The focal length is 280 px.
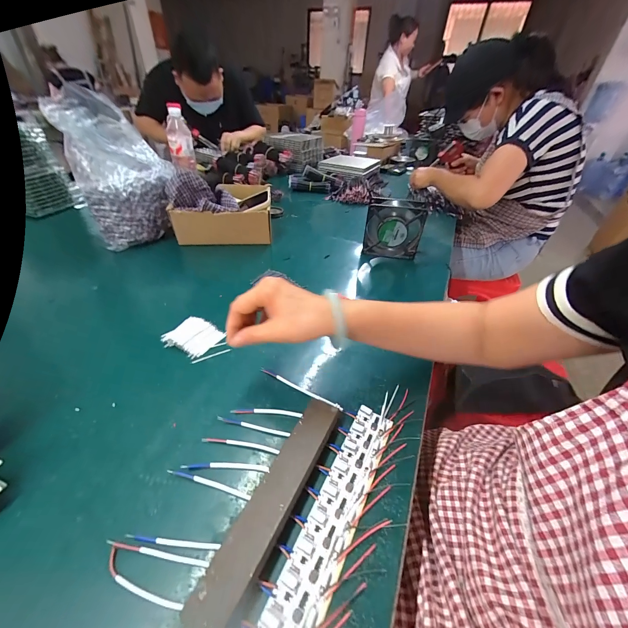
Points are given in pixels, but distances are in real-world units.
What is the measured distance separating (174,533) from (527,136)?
1128 mm

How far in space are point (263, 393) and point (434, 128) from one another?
107.1 centimetres

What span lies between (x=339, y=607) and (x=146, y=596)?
0.15 m

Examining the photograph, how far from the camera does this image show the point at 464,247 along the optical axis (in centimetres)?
101.6

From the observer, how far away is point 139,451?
29.6 centimetres

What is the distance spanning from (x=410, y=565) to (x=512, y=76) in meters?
1.23

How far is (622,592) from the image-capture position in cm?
15.3

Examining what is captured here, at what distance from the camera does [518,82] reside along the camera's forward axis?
0.86 metres

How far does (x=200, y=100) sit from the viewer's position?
3.695 ft

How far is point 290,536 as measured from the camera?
0.798 ft

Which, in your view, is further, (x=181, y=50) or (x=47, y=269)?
(x=181, y=50)

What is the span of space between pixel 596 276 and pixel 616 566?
0.644ft

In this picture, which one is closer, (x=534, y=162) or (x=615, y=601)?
(x=615, y=601)

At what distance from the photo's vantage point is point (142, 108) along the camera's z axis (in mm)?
1175

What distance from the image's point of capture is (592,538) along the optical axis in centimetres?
17.1

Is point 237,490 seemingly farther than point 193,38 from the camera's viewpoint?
No

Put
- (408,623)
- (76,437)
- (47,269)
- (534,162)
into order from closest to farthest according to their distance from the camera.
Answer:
(408,623) < (76,437) < (47,269) < (534,162)

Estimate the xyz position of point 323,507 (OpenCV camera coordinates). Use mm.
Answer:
(9, 181, 262)

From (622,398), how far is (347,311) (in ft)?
0.68

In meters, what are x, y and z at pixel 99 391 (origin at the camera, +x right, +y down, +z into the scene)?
(-0.270, 0.097, 0.351)

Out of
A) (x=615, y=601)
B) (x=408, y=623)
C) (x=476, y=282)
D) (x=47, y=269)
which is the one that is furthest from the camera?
(x=476, y=282)

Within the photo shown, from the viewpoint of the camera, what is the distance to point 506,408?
0.59 metres

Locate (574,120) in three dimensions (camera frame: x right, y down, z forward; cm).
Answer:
(73.4, -54.5, 78.6)
